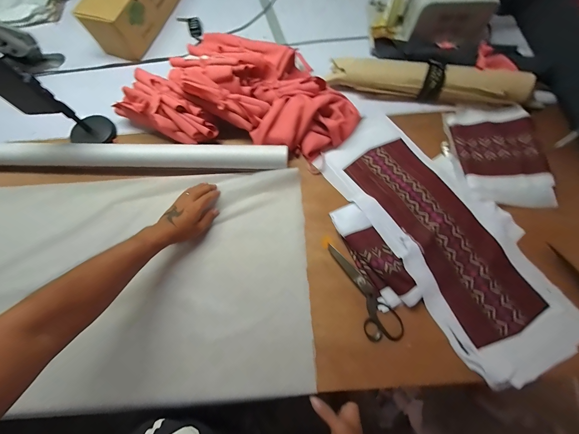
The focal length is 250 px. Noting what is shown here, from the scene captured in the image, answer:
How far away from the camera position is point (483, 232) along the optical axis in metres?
0.510

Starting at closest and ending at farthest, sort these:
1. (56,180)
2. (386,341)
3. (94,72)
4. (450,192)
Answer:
(386,341)
(450,192)
(56,180)
(94,72)

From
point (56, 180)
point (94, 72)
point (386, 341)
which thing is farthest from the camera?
point (94, 72)

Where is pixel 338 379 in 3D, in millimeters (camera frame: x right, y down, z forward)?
(86, 287, 435)

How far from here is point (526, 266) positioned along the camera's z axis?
0.495 meters

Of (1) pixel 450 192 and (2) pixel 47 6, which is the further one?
(2) pixel 47 6

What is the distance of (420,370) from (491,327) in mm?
158

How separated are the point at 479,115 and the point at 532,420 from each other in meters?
1.438

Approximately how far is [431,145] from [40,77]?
110.0 centimetres

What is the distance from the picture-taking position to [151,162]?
1.937 ft

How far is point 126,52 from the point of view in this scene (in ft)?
2.551

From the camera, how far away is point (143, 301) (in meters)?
0.483

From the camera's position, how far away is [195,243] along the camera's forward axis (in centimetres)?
53.5

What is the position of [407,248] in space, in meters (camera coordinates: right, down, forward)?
(0.236, 0.063, 0.491)

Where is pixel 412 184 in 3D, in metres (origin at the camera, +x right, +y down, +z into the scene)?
(0.279, -0.073, 0.556)

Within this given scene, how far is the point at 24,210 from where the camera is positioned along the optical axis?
1.962 ft

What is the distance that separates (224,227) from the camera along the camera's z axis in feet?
1.799

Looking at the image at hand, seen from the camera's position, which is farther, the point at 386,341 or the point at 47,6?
the point at 47,6

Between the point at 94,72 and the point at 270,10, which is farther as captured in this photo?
the point at 94,72

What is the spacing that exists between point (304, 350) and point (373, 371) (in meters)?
0.124

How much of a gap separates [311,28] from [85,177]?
870 mm

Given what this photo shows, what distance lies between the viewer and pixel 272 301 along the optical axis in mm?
501

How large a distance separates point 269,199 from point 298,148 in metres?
0.149
